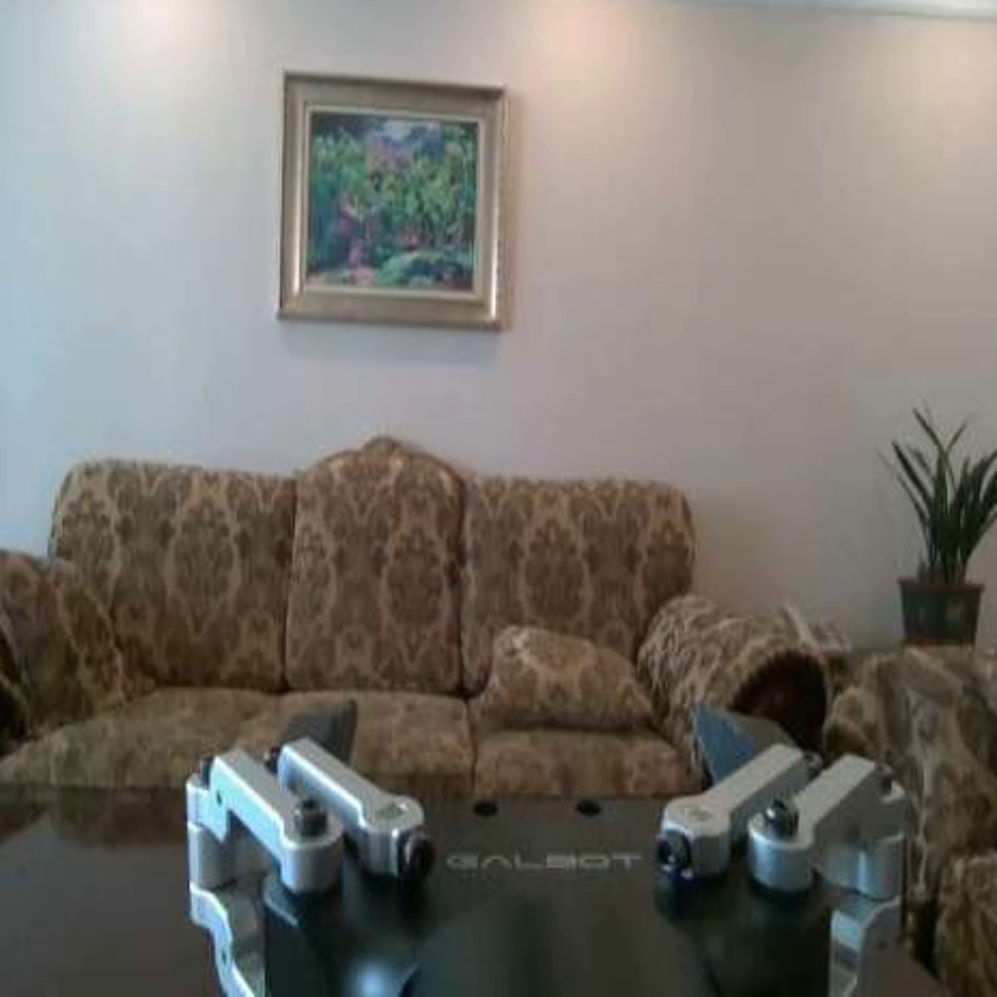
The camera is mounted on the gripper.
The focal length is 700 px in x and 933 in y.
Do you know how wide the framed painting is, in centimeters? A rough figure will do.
77
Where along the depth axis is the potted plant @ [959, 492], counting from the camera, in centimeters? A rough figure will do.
235
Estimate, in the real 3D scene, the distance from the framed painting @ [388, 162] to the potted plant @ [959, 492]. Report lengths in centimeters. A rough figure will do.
214
